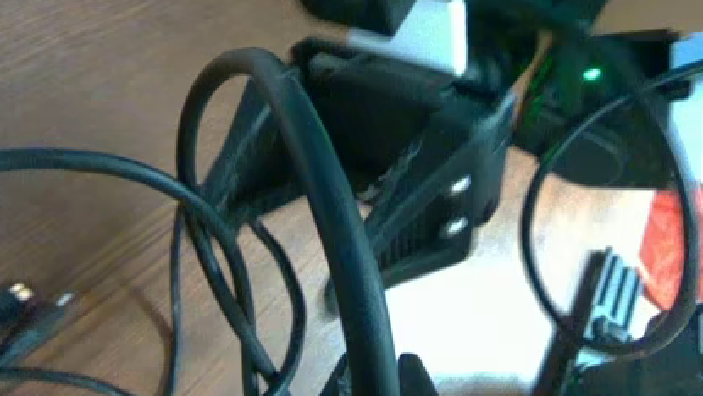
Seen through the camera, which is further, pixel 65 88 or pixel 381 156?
pixel 65 88

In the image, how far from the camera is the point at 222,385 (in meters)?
0.371

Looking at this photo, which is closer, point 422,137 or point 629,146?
point 422,137

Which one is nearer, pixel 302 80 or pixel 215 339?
pixel 302 80

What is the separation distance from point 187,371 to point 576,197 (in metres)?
0.498

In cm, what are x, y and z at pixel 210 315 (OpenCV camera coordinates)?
(-9.6, 8.1, 38.8)

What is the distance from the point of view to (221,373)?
0.374 m

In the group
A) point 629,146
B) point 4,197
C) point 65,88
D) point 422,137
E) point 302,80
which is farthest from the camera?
point 65,88

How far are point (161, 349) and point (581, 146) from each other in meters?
0.283

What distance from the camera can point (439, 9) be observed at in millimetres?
201

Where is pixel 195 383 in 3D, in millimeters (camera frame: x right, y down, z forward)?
(-100, 120, 364)

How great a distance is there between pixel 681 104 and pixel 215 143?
0.332 meters

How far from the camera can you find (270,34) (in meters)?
0.529

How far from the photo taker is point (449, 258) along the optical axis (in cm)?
21.5

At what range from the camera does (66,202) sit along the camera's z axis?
0.375m

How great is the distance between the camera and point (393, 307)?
0.461 m

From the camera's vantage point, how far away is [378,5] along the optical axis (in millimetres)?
184

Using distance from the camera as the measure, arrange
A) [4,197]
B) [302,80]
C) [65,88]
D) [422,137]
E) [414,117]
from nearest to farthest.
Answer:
[422,137], [414,117], [302,80], [4,197], [65,88]

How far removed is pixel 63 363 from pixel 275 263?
0.152 meters

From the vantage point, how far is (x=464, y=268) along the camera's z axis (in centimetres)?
52.0

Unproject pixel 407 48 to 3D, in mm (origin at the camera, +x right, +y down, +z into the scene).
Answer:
(23, -60, 218)

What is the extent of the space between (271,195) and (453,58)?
0.305 ft

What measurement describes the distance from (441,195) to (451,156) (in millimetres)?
21
